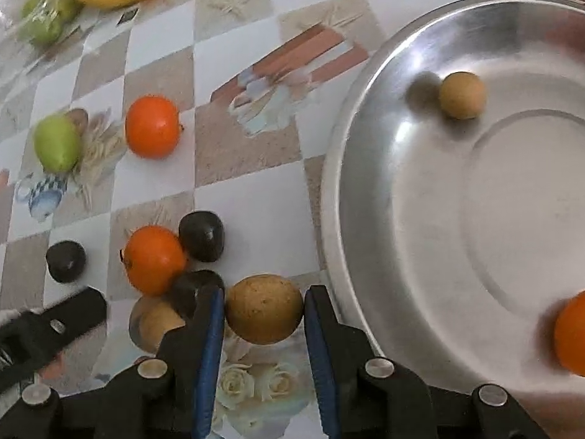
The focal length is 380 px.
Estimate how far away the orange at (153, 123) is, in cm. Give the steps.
Physical size ~ 3.8 cm
Endpoints: (153, 95), (153, 158)
Size in pixels = 158 - 95 = 63 px
Distance from the camera = focal length * physical size / size in pixels = 380 * 3.8 / 63 = 22.9 cm
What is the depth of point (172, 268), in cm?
18.3
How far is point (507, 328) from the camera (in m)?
0.135
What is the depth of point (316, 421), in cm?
15.1
